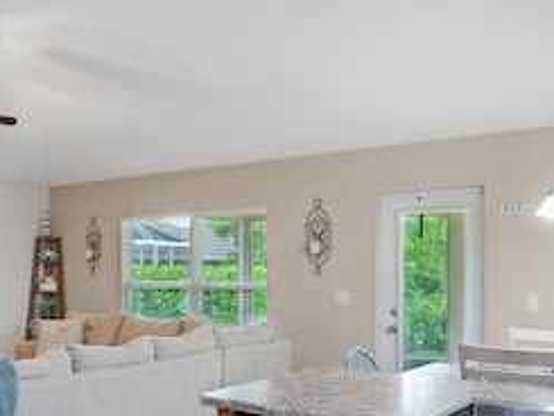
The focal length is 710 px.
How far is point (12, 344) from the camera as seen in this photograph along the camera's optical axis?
25.2ft

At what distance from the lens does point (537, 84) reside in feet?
16.9

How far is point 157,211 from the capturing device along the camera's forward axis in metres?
7.56

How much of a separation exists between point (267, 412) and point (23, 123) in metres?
4.45

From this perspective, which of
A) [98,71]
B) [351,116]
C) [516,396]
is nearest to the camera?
[516,396]

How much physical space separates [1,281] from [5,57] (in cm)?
388

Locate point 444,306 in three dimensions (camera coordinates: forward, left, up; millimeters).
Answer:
(6115, -1274, -803)

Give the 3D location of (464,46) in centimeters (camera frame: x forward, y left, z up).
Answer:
(464, -104, 93)

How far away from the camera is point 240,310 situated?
7.26 metres

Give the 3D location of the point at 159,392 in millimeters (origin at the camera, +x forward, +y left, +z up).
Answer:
(4392, 739, -1167)

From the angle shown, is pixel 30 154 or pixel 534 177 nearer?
pixel 534 177

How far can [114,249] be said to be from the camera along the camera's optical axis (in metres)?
7.83

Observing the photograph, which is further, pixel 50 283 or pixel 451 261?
pixel 50 283

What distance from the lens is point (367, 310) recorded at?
631cm

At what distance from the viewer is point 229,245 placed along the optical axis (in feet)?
24.2

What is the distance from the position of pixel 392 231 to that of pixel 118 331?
2.65 m

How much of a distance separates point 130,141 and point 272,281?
73.9 inches

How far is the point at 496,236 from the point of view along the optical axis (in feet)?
19.2

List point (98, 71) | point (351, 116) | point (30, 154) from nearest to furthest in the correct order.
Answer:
1. point (98, 71)
2. point (351, 116)
3. point (30, 154)

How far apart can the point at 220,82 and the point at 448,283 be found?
2483 mm

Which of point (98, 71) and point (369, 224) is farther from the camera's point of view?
point (369, 224)

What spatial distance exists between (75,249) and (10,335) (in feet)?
4.17

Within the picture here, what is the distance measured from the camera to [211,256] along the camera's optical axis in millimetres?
7445
